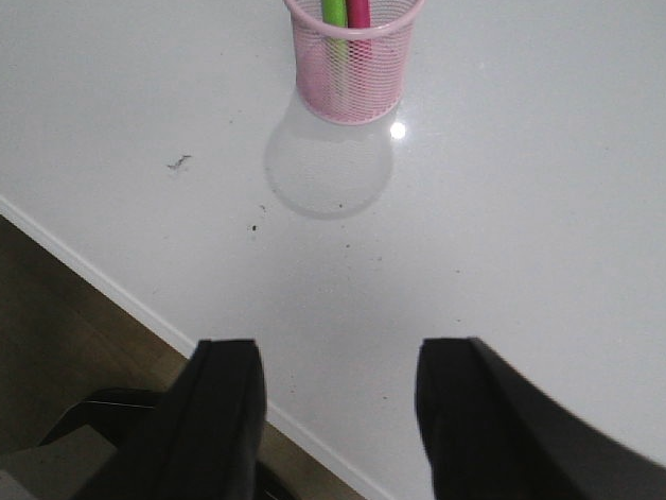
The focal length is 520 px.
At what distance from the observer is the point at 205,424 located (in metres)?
0.085

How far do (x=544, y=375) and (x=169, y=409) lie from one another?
11.51 inches

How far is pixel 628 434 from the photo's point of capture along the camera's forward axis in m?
0.318

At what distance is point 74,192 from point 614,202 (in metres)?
0.378

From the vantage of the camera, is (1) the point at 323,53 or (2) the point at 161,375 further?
(2) the point at 161,375

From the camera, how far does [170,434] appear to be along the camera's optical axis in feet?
0.272

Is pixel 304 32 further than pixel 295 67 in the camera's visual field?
No

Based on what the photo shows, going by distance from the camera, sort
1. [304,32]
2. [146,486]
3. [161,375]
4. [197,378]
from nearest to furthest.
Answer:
1. [146,486]
2. [197,378]
3. [304,32]
4. [161,375]

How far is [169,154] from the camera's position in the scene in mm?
378

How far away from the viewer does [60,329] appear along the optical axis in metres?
1.142

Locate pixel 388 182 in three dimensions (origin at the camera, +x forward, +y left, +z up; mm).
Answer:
(372, -40, 49)

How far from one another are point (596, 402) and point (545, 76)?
23.7cm

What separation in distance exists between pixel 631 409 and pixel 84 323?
1.098 metres

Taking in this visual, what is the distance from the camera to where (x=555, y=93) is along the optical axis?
0.396 meters

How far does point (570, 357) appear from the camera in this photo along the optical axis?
0.333m

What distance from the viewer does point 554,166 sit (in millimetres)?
376

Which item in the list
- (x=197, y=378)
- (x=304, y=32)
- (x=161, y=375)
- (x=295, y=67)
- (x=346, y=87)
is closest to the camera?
(x=197, y=378)

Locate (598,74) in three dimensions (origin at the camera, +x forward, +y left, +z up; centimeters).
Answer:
(40.1, -20.2, 13.3)

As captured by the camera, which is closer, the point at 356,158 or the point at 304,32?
the point at 304,32

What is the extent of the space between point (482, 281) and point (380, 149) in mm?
119

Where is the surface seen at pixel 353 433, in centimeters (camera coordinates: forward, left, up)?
(31.8, -1.2, -11.0)

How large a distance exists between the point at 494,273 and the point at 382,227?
8.1 cm

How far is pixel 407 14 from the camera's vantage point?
0.966ft
